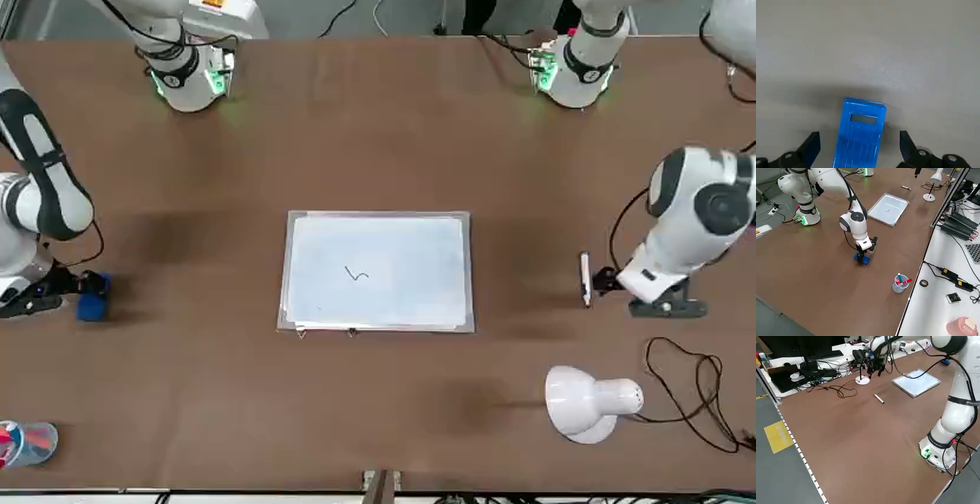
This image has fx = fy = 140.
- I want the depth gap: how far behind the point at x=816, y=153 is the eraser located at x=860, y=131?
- 27 mm
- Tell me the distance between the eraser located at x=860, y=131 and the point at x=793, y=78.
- 121 mm
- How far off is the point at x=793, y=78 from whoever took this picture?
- 190 mm
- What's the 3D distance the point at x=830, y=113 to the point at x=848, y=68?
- 69 mm
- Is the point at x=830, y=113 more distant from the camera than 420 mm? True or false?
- false
